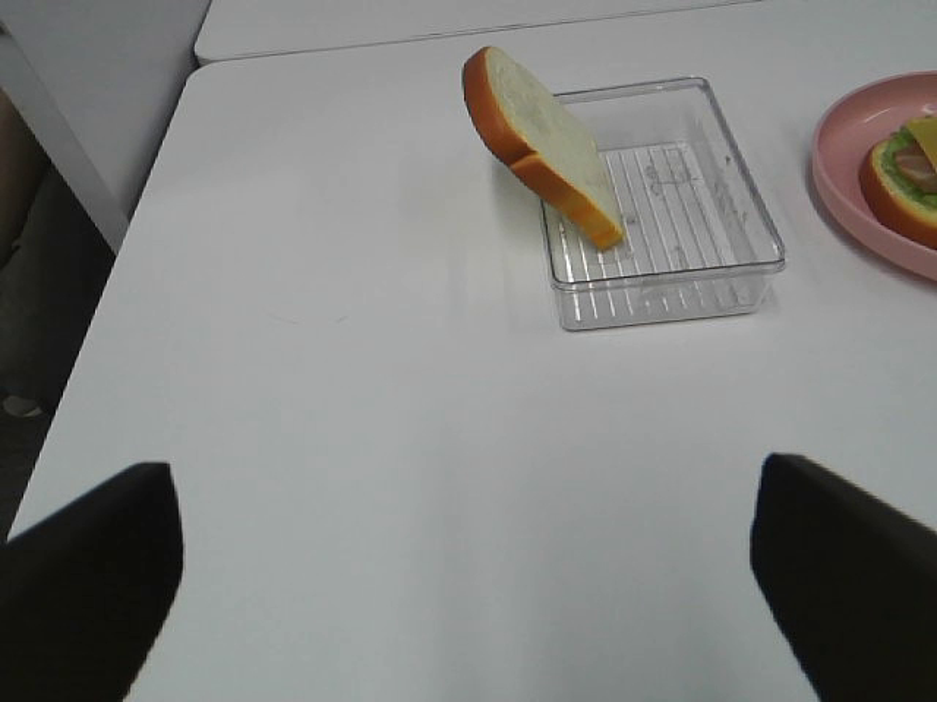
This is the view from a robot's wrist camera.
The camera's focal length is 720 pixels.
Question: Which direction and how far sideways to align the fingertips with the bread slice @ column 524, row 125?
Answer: I'd say 40 mm to the right.

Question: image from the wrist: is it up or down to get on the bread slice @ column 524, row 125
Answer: Up, in the image.

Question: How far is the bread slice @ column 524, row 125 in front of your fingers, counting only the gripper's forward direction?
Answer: That'd be 345 mm.

